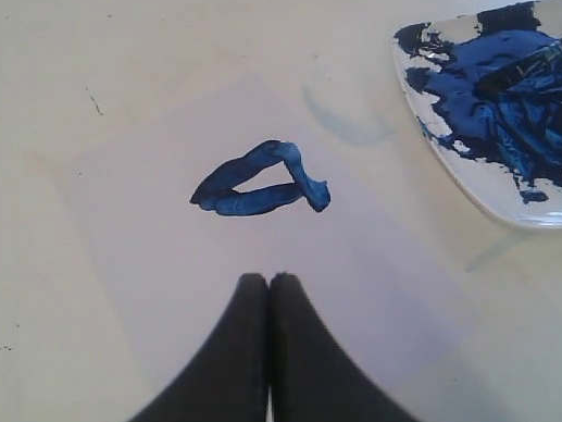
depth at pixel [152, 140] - 45.5 cm
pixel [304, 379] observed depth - 7.8 cm
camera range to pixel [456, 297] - 37.3 cm
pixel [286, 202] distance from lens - 41.9 cm
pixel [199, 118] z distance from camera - 46.9 cm
